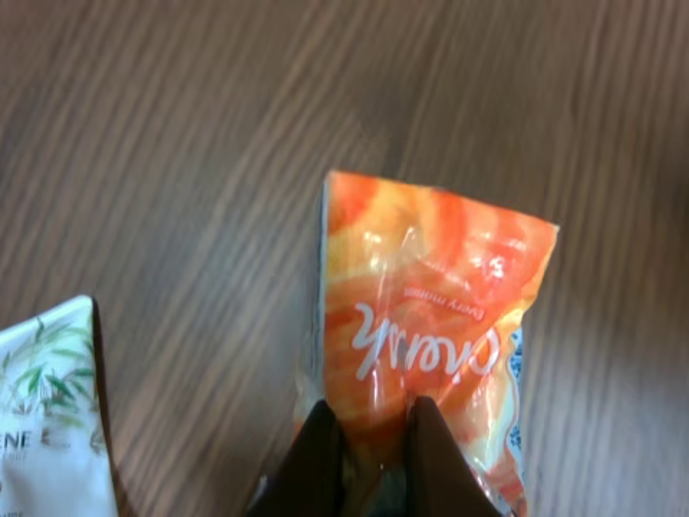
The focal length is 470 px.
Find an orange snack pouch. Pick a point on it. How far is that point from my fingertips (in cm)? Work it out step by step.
Where the fingertips would meet: at (357, 424), depth ≈ 9.5 cm
Orange snack pouch: at (435, 257), depth ≈ 9.2 cm
Ahead = object depth - fingertip depth = 9.2 - 9.5 = -0.3 cm
Right of the fingertips ≈ 1.5 cm
Down from the fingertips ≈ -3.4 cm
Total distance = √(ahead² + right² + down²) = √((-0.3)² + 1.5² + (-3.4)²) = 3.7 cm
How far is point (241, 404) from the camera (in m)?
0.231
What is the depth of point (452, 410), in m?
0.091
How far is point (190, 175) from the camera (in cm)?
24.9
